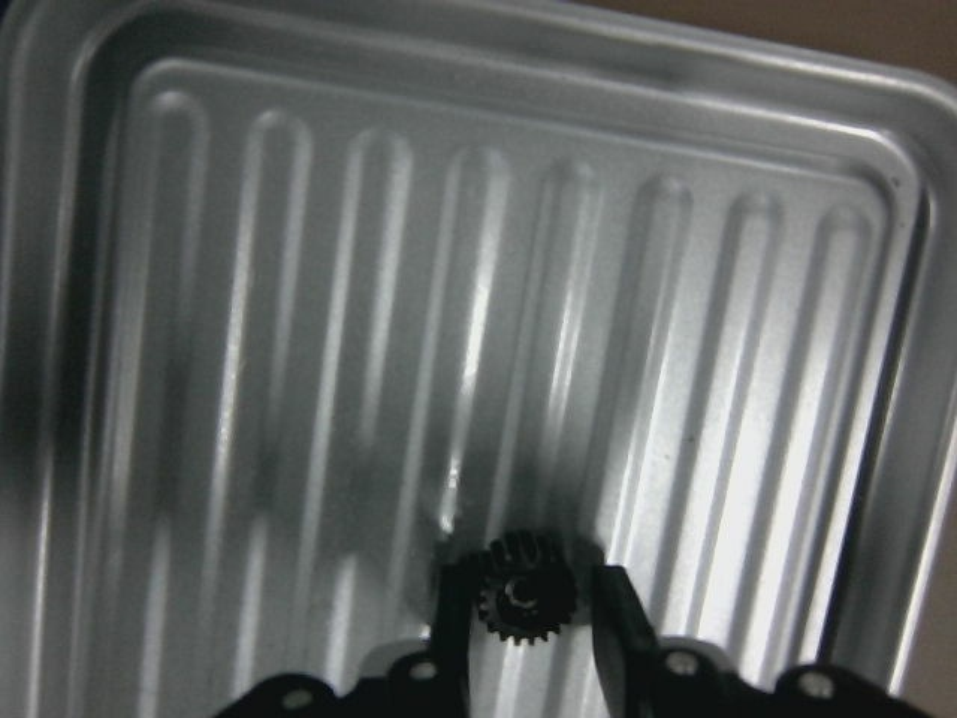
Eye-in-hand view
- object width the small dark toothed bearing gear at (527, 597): 2.0 cm
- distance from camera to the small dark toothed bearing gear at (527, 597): 14.9 cm
